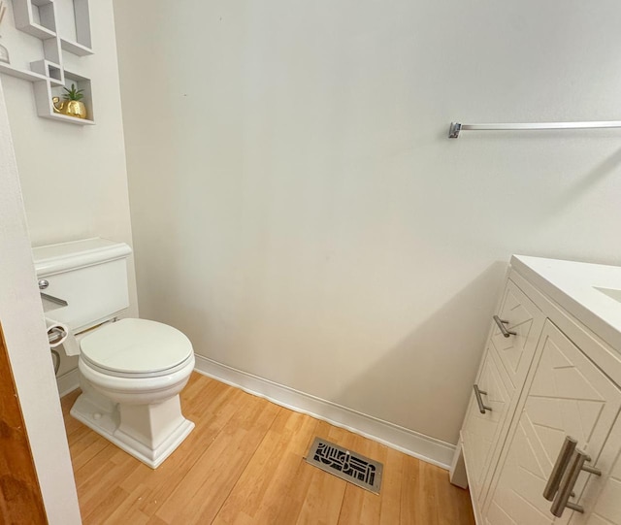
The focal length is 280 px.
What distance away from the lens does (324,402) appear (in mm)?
1417

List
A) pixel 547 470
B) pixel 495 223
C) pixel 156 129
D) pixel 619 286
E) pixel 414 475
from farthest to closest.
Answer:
pixel 156 129 > pixel 414 475 > pixel 495 223 > pixel 619 286 > pixel 547 470

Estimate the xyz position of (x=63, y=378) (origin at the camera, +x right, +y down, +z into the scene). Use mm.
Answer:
(-1293, 610, 1445)

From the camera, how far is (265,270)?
1.38 meters

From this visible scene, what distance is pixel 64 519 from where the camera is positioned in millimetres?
660

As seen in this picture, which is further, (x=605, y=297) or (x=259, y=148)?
(x=259, y=148)

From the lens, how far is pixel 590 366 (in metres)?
0.49

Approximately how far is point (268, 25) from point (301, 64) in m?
0.22

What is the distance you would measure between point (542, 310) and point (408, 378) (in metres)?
0.69

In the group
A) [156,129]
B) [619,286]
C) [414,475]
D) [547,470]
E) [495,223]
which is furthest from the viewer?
[156,129]

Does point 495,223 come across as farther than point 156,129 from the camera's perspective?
No

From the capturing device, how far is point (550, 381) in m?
0.60

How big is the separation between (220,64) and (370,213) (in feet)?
3.12

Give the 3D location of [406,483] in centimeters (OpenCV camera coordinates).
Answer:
(40, 93, 116)

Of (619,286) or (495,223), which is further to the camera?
(495,223)

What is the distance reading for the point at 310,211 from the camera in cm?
123

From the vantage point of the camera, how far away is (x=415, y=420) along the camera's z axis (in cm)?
126

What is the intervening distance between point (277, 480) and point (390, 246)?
3.49ft

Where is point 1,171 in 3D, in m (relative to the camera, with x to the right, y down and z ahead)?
(-0.49, -0.14, 0.44)

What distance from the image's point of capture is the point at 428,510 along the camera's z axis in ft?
3.51

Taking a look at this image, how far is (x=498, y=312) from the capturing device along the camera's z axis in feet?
3.25

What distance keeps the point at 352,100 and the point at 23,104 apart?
53.4 inches

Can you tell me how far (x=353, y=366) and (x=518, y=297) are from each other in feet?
2.46
